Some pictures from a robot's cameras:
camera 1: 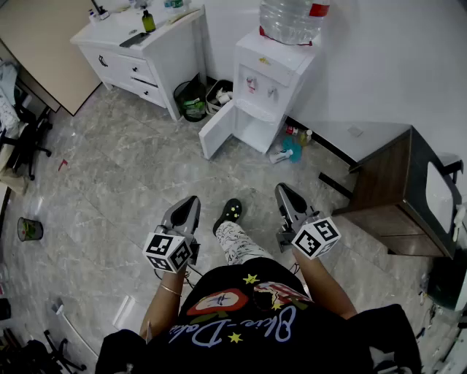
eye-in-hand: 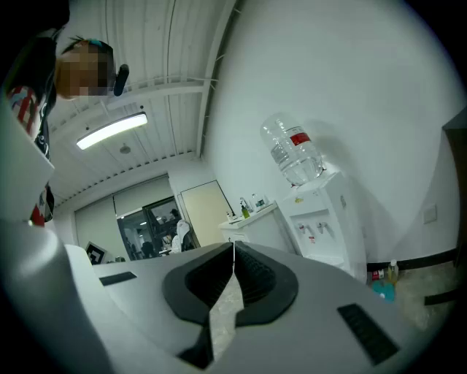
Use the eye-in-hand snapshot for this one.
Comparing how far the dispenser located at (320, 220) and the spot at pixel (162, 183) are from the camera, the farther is the spot at pixel (162, 183).
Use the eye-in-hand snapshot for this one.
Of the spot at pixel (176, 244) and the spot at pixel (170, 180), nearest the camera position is the spot at pixel (176, 244).
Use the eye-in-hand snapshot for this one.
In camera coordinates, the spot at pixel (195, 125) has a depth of 2.27 meters.
